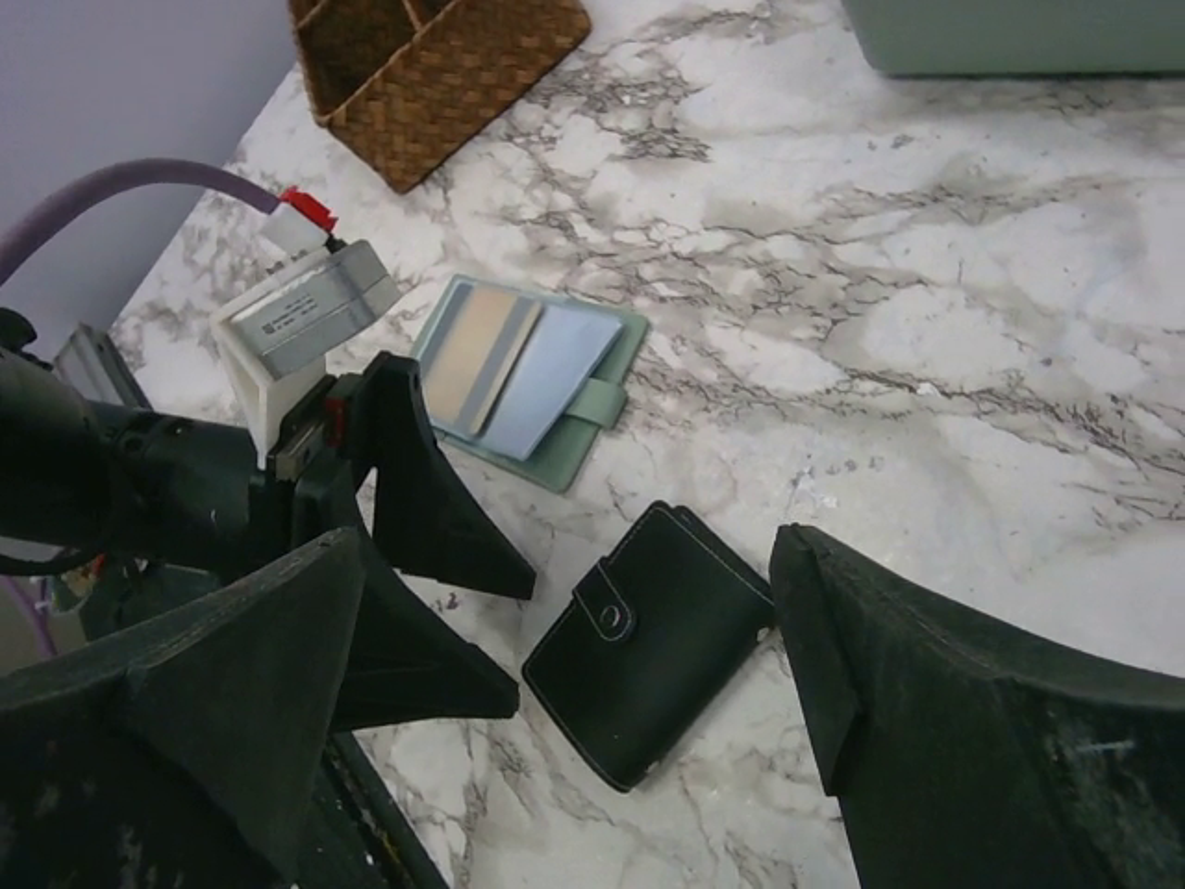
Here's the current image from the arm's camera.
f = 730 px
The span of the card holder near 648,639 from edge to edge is 106 mm.
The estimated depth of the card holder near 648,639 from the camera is 304 mm.
